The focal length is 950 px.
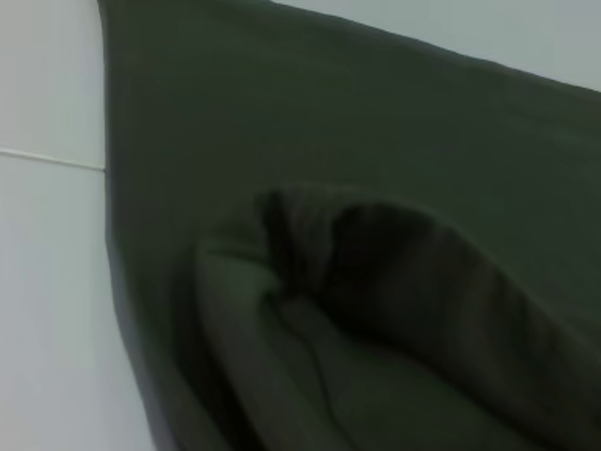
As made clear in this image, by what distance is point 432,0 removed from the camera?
0.620 metres

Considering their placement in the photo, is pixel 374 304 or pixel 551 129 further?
pixel 551 129

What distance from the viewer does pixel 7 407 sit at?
0.222 metres

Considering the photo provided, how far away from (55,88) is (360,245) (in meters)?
0.149

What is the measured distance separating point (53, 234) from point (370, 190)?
0.455 feet

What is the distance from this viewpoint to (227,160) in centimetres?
35.1

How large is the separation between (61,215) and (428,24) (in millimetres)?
343

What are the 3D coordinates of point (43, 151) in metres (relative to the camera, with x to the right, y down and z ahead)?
(-0.086, -0.025, 0.315)

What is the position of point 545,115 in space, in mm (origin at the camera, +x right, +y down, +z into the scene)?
(130, -59, 518)

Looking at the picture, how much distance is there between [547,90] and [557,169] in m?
0.105

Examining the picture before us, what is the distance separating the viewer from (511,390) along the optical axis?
281 millimetres

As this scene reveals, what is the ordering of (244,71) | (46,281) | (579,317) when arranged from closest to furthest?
1. (46,281)
2. (579,317)
3. (244,71)

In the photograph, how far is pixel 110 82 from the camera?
37.0 centimetres

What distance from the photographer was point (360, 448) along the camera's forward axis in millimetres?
248

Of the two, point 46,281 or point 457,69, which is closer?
point 46,281

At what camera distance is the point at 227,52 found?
43.1cm

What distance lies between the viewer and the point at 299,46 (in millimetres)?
470

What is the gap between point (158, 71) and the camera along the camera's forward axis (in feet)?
1.286

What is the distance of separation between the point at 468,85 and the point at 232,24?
134 mm

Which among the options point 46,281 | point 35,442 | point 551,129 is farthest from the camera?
point 551,129

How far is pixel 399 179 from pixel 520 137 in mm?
113

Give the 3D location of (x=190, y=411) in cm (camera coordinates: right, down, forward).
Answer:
(-2.8, 4.7, 23.9)
